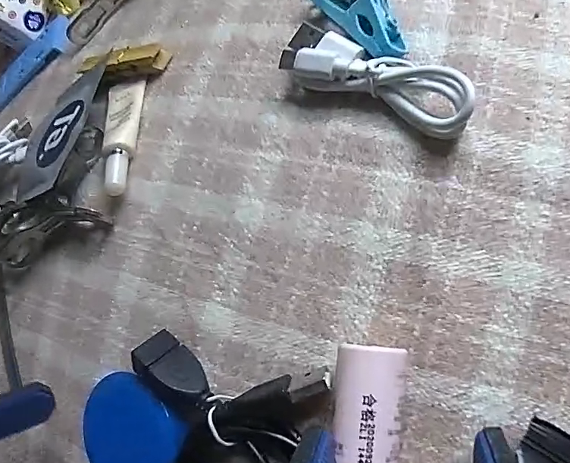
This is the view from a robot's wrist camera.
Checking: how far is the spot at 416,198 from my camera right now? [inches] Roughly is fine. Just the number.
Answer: 6
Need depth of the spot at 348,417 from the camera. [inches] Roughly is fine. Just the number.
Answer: 5
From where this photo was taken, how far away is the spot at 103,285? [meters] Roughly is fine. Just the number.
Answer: 0.20
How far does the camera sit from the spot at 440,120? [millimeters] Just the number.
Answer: 150
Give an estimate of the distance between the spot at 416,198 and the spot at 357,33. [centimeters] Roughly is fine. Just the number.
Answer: 7
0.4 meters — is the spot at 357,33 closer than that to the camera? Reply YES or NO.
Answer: YES.
